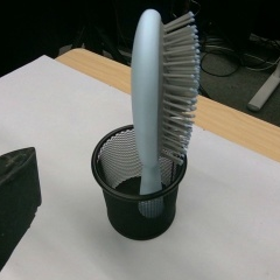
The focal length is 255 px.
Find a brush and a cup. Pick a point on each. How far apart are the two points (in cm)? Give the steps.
Brush: pixel (155, 98), depth ≈ 14.7 cm
Cup: pixel (127, 213), depth ≈ 24.1 cm
Gap in the image plane ≈ 9.7 cm
Depth gap = 24.1 - 14.7 = 9.4 cm
Total distance = √(gap in the image plane² + depth gap²) = √(9.7² + 9.4²) = 13.5 cm
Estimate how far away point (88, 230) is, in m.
0.294
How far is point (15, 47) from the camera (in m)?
1.283
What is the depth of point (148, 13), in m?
0.145
